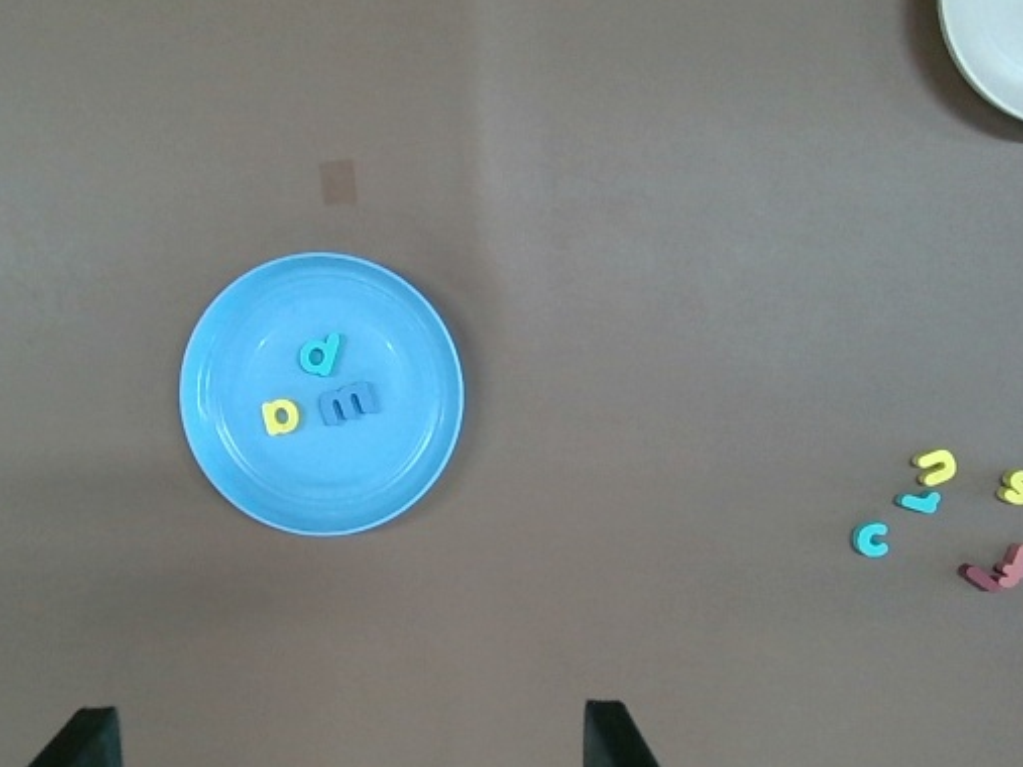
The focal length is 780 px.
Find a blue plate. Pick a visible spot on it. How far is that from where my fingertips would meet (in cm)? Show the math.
Where the fingertips would meet: pixel (356, 718), depth ~ 16.4 cm
Blue plate: pixel (321, 378), depth ~ 56.2 cm
Ahead = object depth - fingertip depth = 56.2 - 16.4 = 39.8 cm
Right of the fingertips ~ -5.0 cm
Down from the fingertips ~ -9.4 cm
Distance = sqrt(ahead**2 + right**2 + down**2) = sqrt(39.8**2 + (-5.0)**2 + (-9.4)**2) = 41.2 cm
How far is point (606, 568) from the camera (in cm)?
57.9
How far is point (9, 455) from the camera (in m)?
0.58
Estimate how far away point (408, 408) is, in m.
0.56
